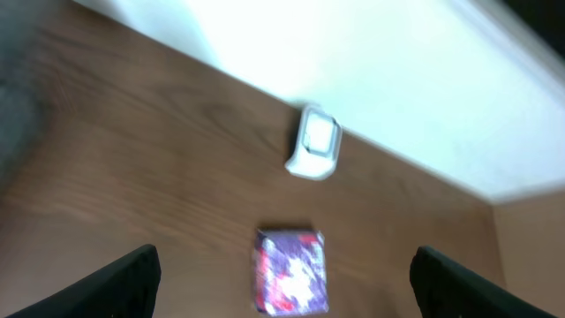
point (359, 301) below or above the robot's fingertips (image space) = below
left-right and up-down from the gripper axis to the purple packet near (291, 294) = 1 cm to the right, 32 cm down
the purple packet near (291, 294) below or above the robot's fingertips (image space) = below
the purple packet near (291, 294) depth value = 46 cm
